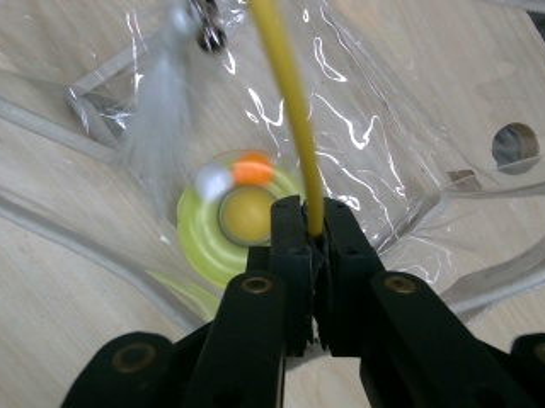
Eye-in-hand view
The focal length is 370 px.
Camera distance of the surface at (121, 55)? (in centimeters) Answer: 27 cm.
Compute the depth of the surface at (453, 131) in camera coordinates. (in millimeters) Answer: 319 mm.
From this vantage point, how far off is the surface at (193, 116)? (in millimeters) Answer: 277 mm.
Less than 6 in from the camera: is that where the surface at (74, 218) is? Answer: Nope.
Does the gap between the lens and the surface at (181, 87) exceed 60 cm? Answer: Nope.
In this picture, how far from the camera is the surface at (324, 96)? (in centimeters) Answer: 30 cm.
